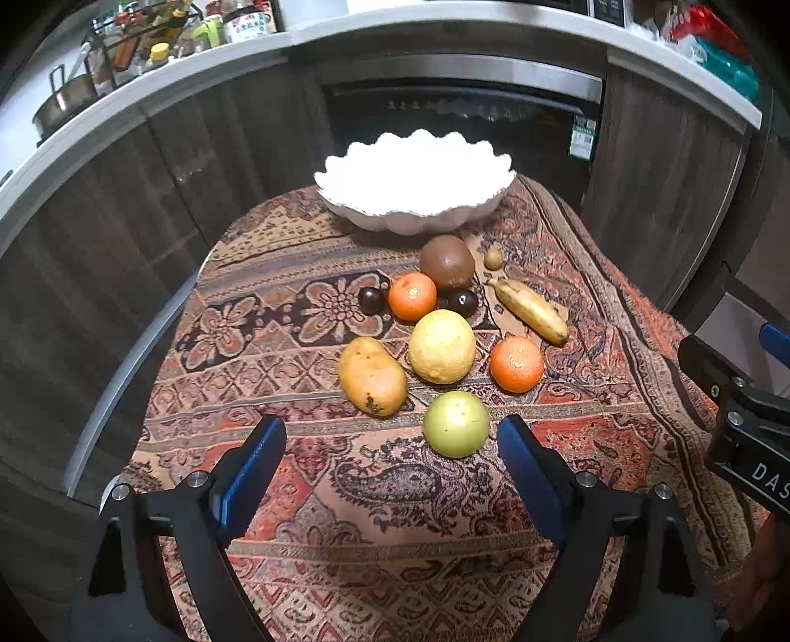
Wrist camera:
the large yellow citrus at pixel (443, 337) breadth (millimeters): 51
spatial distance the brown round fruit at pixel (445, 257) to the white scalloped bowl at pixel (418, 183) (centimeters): 24
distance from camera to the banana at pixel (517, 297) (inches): 11
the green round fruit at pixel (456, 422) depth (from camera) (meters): 0.19
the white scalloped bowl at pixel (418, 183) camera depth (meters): 0.45
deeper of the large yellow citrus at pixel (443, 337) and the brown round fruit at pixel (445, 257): brown round fruit
